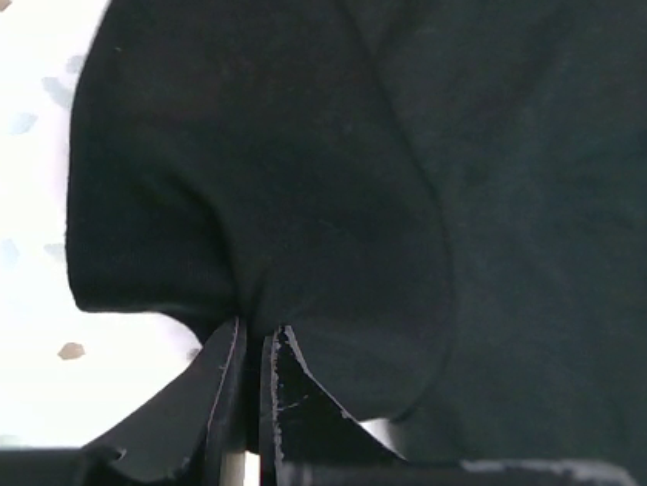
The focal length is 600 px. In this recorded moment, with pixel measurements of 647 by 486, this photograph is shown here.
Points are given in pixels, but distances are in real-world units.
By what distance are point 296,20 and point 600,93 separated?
0.136m

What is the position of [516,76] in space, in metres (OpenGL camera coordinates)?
(0.077, 0.066, -0.243)

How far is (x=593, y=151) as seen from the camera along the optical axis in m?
0.262

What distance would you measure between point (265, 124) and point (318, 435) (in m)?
0.142

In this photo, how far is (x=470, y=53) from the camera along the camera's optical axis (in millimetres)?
234

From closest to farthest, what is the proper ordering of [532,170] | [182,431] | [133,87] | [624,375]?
[182,431], [133,87], [532,170], [624,375]

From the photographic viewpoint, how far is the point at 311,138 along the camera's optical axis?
21.0cm

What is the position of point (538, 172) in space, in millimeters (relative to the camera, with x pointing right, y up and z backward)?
(89, 30, -255)

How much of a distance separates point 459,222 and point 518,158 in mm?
37

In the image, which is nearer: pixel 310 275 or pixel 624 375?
pixel 310 275

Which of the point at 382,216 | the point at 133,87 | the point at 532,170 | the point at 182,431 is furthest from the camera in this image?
the point at 532,170

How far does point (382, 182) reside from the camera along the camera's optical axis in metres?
0.223

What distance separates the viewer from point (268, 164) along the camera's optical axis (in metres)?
0.206

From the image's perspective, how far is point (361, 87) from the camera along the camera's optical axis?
21.7cm

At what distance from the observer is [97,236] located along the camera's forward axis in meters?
0.188

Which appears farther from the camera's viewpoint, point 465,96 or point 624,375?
point 624,375

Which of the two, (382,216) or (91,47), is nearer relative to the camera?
(91,47)

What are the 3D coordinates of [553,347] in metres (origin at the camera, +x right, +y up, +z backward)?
(0.101, -0.046, -0.270)

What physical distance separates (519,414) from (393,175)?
12.4 cm

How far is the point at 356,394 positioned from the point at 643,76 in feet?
0.598

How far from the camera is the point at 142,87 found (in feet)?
0.628

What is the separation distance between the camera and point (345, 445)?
0.254ft

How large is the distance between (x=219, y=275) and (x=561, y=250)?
0.155 meters
